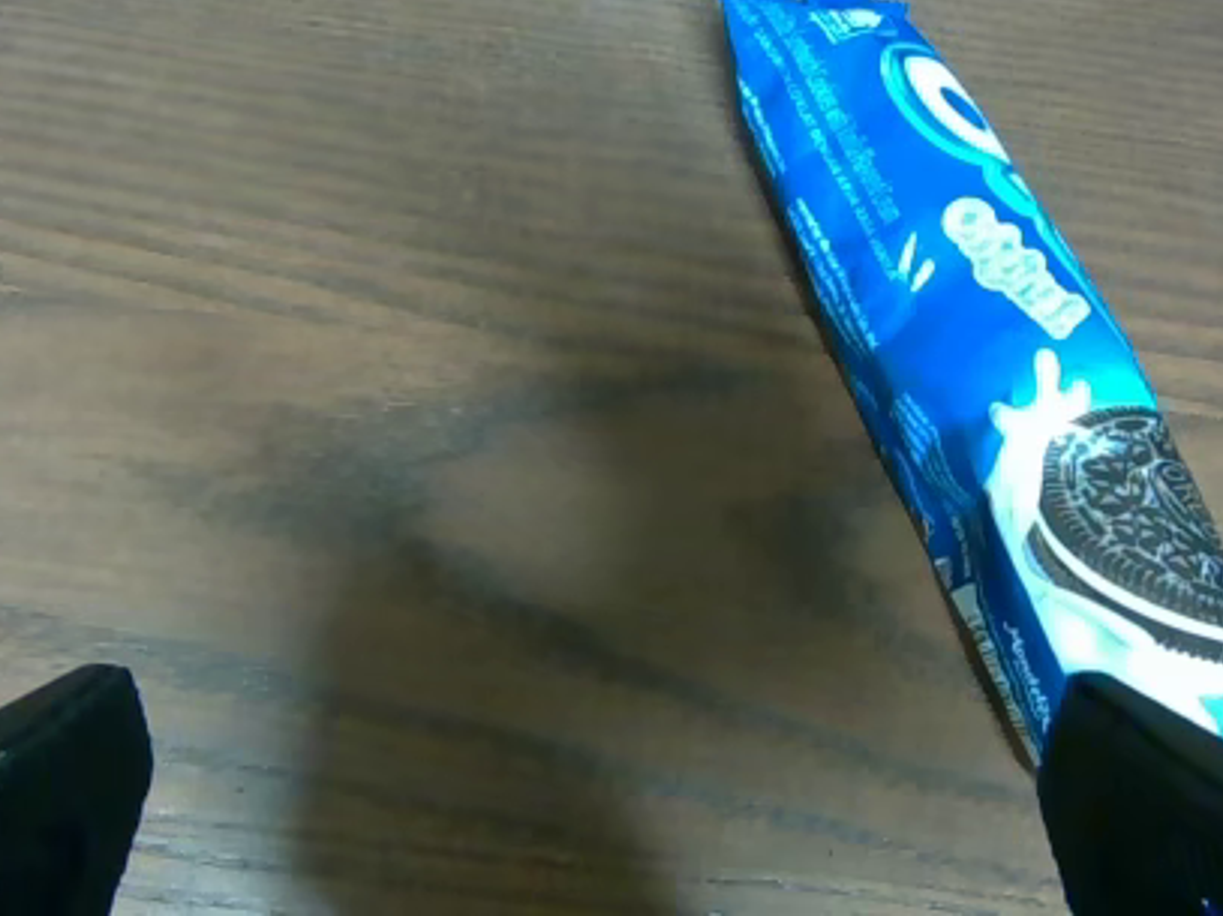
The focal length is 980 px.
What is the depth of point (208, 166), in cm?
22.2
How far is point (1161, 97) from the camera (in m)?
0.240
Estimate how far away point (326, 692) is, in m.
0.183
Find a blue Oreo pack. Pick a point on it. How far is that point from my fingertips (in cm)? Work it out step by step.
Where the fingertips would meet: pixel (577, 722), depth ~ 9.5 cm
Blue Oreo pack: pixel (1092, 581), depth ~ 15.6 cm
Ahead = object depth - fingertip depth = 15.6 - 9.5 = 6.1 cm
Right of the fingertips ~ 8.2 cm
Down from the fingertips ~ -0.1 cm
Total distance = sqrt(ahead**2 + right**2 + down**2) = sqrt(6.1**2 + 8.2**2 + (-0.1)**2) = 10.2 cm
